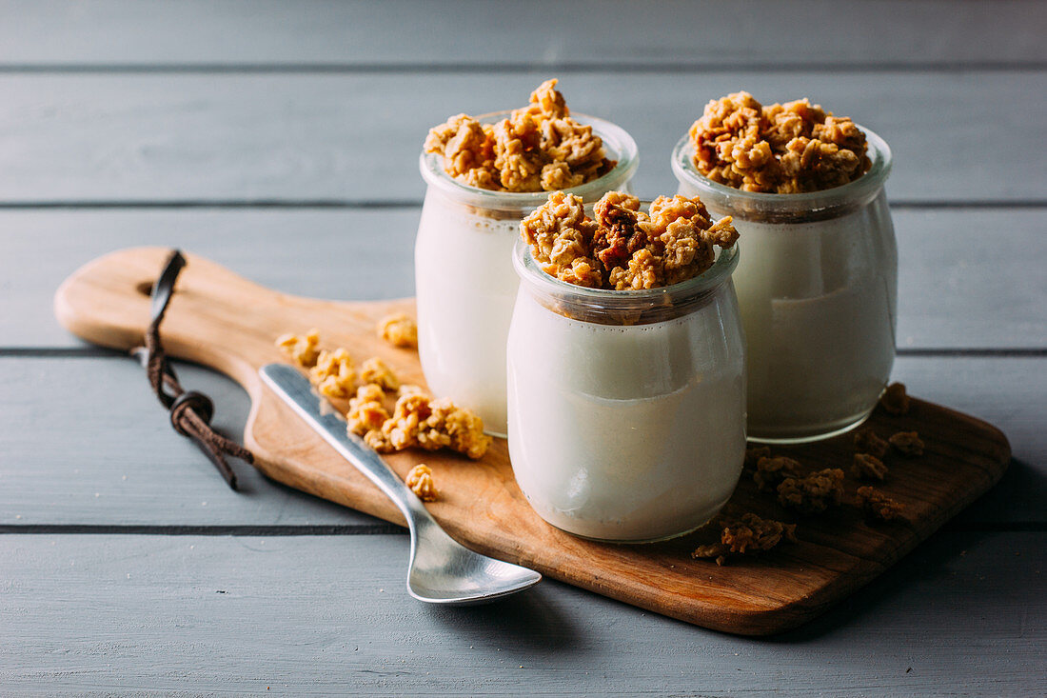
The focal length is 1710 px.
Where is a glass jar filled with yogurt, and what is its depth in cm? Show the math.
Location: (626, 400)
Edge pixels: (620, 291), (635, 541)
Size in pixels = √((635 − 620)² + (541 − 291)²) = 250 px
Actual size ≈ 7.0 cm
Distance = focal length × actual size ÷ size in pixels = 1710 × 7.0 ÷ 250 = 47.9 cm
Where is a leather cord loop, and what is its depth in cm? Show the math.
Location: (173, 392)
Edge pixels: (154, 285), (233, 488)
Size in pixels = √((233 − 154)² + (488 − 285)²) = 218 px
Actual size ≈ 7.3 cm
Distance = focal length × actual size ÷ size in pixels = 1710 × 7.3 ÷ 218 = 57.3 cm
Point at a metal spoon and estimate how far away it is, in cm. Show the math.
Location: (426, 535)
Edge pixels: (269, 364), (489, 598)
Size in pixels = √((489 − 269)² + (598 − 364)²) = 321 px
Actual size ≈ 9.4 cm
Distance = focal length × actual size ÷ size in pixels = 1710 × 9.4 ÷ 321 = 50.1 cm
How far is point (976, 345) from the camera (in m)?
0.61
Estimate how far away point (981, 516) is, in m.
0.52
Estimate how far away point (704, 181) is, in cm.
51.0
